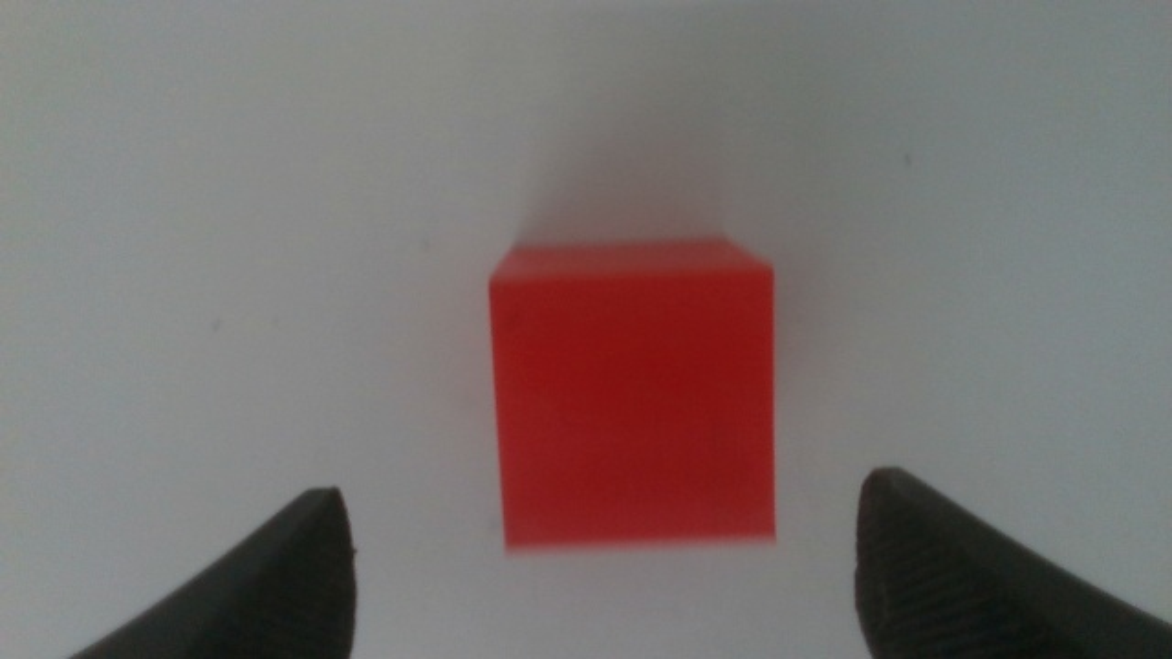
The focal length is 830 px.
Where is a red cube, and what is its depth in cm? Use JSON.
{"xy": [636, 398], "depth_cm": 14.2}
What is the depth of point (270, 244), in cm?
18.5
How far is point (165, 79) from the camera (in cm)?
17.8
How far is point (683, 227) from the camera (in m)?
0.18
